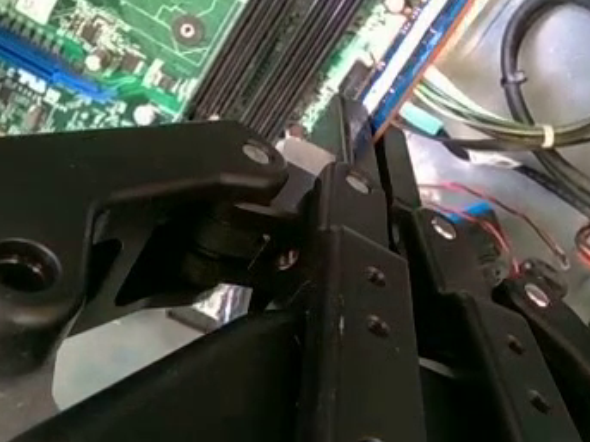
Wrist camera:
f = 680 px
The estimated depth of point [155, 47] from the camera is 0.25m.
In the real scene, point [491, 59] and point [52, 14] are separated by 0.17m, point to point.
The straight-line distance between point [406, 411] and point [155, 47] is 0.21m.
